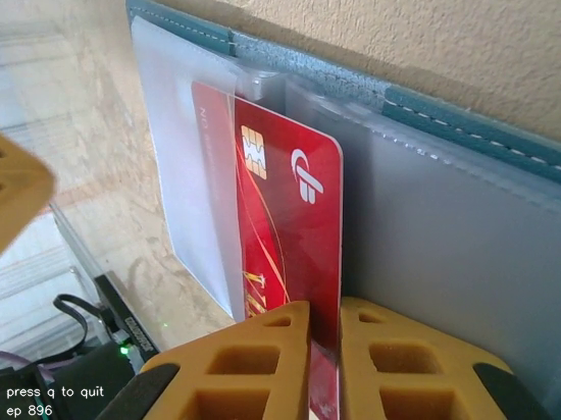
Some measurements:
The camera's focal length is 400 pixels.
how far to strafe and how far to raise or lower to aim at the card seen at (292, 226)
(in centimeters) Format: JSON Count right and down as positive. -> {"right_cm": -0.8, "down_cm": -2.3}
